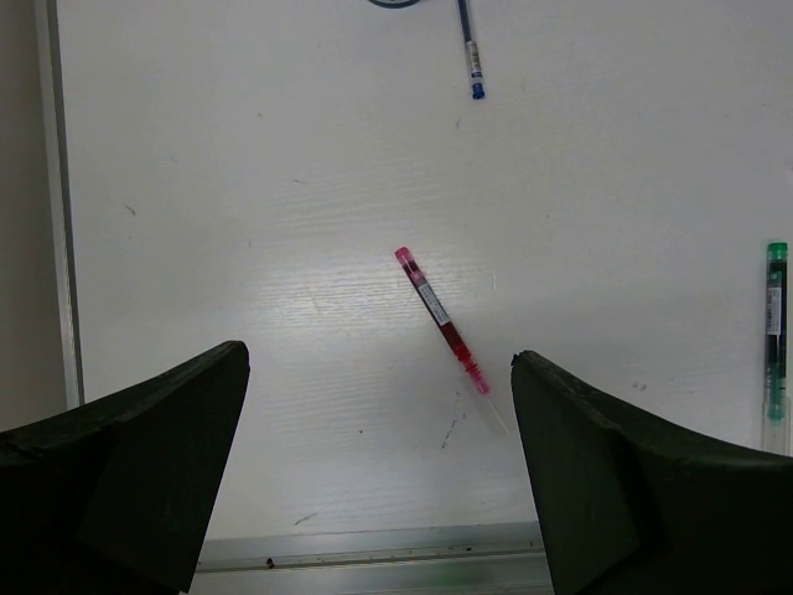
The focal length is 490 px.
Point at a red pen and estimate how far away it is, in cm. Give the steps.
Position in the image: (403, 254)
Edge pixels: (399, 249), (487, 394)
Apparent size = √((487 − 399)² + (394 − 249)²) = 170 px
Actual size ≈ 11.3 cm
Distance = focal length × actual size ÷ apparent size = 490 × 11.3 ÷ 170 = 32.6 cm
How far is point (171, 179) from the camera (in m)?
0.35
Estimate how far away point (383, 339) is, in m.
0.33
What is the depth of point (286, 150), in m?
0.34
